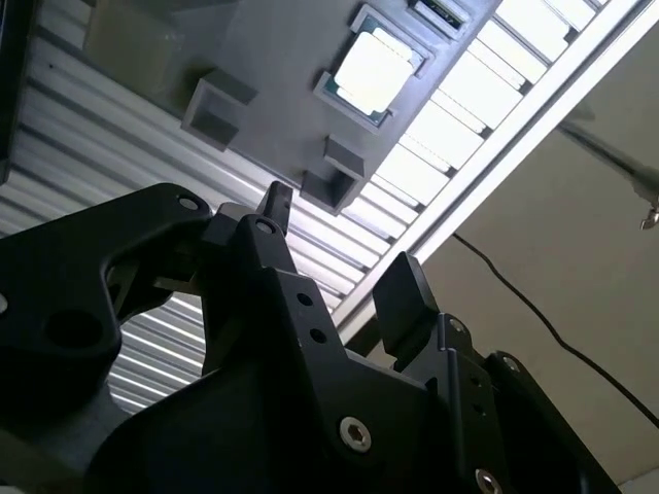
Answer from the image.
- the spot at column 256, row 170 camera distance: 33.7 cm
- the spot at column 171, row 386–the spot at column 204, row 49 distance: 40.0 cm
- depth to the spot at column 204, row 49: 28.1 cm
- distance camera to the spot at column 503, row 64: 28.5 cm
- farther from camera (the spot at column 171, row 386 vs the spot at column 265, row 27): The spot at column 171, row 386
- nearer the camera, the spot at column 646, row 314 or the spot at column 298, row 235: The spot at column 298, row 235
